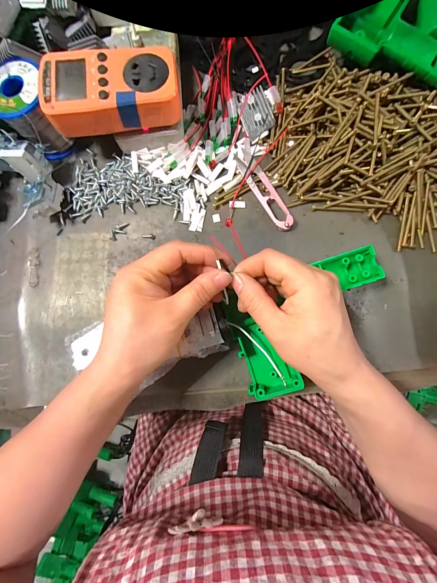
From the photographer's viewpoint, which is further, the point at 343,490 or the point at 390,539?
the point at 343,490

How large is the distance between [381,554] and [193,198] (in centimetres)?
32.0

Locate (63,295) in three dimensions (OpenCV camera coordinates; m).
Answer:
(-0.170, 0.005, 0.272)

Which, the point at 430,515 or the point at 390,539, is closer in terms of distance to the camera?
the point at 390,539

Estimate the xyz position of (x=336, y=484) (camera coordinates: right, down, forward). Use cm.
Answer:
(12.5, 20.4, 26.4)

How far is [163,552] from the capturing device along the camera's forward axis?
0.155 meters

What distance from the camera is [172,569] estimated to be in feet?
0.474

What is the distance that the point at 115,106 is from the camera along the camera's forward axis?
0.230 metres

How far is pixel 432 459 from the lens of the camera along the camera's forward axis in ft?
0.595

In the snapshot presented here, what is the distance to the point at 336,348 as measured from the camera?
16.1cm

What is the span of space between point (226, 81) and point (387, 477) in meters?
0.421

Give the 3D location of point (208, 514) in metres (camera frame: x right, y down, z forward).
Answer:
(-0.009, 0.196, 0.219)

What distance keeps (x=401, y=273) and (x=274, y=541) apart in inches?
10.06

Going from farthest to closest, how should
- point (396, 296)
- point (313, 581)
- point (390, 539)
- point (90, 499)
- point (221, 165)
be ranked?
point (90, 499) → point (221, 165) → point (396, 296) → point (390, 539) → point (313, 581)

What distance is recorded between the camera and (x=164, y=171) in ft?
0.921

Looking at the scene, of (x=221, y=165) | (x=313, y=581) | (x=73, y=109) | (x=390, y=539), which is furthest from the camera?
(x=221, y=165)

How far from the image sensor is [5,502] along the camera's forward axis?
7.12 inches

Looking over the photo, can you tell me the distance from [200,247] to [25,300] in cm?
21.7

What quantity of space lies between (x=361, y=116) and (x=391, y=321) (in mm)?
210

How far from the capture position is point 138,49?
0.234m

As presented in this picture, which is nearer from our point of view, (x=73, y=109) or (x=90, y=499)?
(x=73, y=109)

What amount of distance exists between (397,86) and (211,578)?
0.434 metres

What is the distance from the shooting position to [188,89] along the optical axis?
30.2 cm
